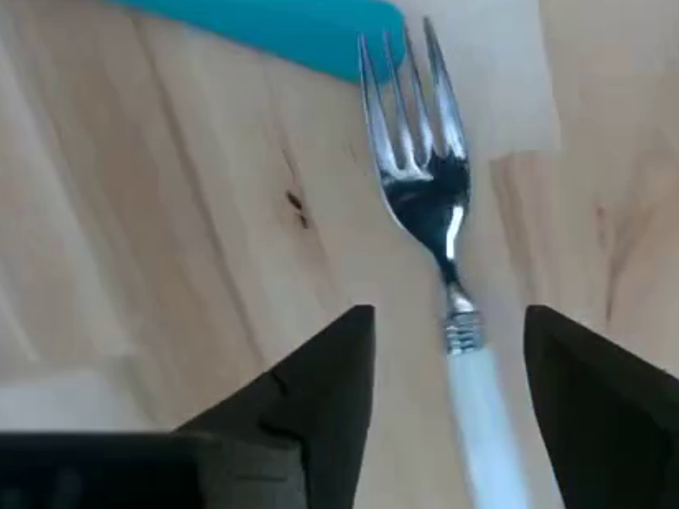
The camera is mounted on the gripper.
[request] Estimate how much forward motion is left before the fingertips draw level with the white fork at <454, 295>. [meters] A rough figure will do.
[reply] 0.04 meters
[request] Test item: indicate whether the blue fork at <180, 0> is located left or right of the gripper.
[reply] left
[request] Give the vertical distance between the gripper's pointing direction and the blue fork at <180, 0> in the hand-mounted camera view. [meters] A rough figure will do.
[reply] 0.06 meters up
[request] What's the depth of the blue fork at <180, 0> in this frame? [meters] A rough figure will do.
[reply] 0.13 meters
